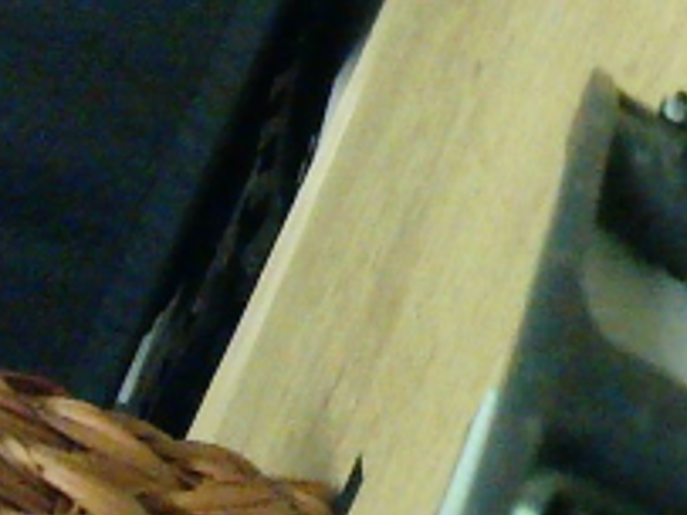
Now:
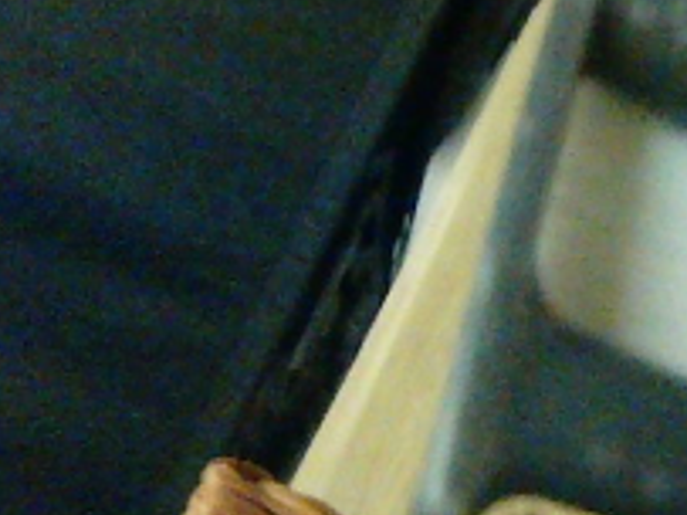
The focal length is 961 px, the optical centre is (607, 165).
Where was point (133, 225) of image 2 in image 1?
out of view
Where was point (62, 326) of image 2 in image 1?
out of view
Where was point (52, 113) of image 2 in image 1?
out of view
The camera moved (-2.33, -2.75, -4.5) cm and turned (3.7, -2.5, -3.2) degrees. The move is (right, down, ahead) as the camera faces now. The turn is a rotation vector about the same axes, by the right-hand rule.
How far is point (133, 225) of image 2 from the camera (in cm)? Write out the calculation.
In image 1: out of view, so can't triangulate
Depth by eye ≈ 62.8 cm
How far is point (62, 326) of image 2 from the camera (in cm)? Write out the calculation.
In image 1: out of view, so can't triangulate
Depth by eye ≈ 61.6 cm
